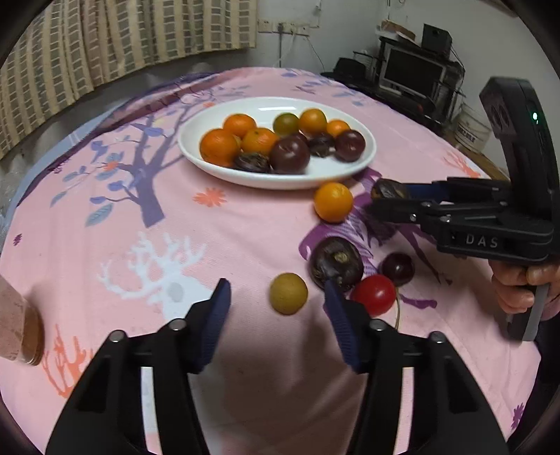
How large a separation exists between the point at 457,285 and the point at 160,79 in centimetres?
118.3

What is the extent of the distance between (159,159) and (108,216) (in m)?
0.108

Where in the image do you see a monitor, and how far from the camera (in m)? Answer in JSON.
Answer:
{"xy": [413, 74], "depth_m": 0.921}

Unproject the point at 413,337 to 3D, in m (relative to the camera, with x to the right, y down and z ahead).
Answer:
(0.057, 0.045, 0.069)

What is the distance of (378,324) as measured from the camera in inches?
2.91

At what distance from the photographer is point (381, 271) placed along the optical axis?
0.155 m

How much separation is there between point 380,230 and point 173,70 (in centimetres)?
108.5

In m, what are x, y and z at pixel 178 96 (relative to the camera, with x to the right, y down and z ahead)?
(-0.245, -0.334, 0.421)

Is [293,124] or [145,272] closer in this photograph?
[145,272]

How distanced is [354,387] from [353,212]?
6.15 inches

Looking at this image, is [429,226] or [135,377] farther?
[429,226]

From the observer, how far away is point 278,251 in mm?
171

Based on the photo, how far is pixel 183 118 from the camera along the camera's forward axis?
0.337m

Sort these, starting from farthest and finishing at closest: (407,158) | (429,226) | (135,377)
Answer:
(407,158)
(429,226)
(135,377)

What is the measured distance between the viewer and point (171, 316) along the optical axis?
132mm

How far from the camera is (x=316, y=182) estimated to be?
0.605ft

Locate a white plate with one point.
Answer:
(326, 175)

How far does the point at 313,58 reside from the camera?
1.015 meters

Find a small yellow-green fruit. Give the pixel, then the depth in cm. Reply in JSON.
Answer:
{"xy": [288, 293], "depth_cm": 13.1}

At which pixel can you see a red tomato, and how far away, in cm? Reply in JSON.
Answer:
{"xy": [373, 294], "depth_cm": 12.8}

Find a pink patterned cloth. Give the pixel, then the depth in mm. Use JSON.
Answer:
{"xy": [210, 245], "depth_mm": 172}

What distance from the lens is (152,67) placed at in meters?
0.640

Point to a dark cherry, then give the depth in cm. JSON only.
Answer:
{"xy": [398, 268], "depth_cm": 14.3}
